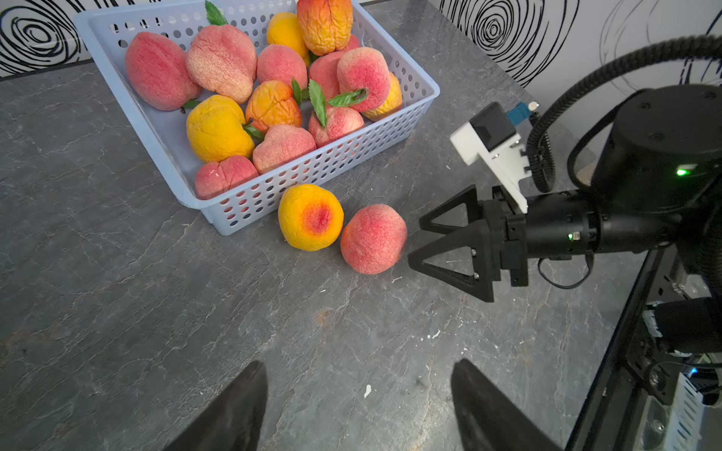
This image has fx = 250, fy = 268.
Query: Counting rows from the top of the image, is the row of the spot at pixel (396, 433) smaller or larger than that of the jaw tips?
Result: larger
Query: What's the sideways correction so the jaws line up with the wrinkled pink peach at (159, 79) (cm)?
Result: left: 22.3
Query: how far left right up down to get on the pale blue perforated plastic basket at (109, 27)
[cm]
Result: left: 27.1, up: 14.6
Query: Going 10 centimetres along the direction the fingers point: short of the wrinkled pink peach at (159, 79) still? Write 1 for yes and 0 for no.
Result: 1
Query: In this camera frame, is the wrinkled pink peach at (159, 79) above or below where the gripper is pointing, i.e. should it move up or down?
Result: up
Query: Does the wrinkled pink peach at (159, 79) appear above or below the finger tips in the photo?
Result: above
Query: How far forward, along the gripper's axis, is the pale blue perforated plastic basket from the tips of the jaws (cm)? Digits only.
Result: 27.5
